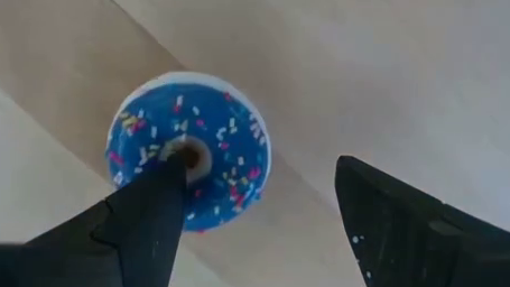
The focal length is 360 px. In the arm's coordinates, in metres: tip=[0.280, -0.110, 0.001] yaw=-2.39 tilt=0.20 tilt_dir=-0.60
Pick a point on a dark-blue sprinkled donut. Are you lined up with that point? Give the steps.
Dark-blue sprinkled donut: pixel (188, 149)
Where the gripper would land: (265, 178)
Offset right in the picture ≈ -0.022 m
Offset up in the picture ≈ 0.011 m
Picture right, in the arm's axes = (cos(yaw), sin(yaw)) = (cos(-2.39), sin(-2.39)) = (-0.731, -0.683)
Picture up, in the arm's axes = (-sin(yaw), cos(yaw)) = (0.683, -0.731)
Move = offset right * picture right + offset up * picture up = -0.022 * (-0.731, -0.683) + 0.011 * (0.683, -0.731) = (0.024, 0.007) m
Target = tip + move = (0.280, -0.110) + (0.024, 0.007) = (0.304, -0.103) m
Length of the move = sqrt(0.024^2 + 0.007^2) = 0.025 m
Lined up (within 0.02 m)? 0.025 >= 0.02, so no
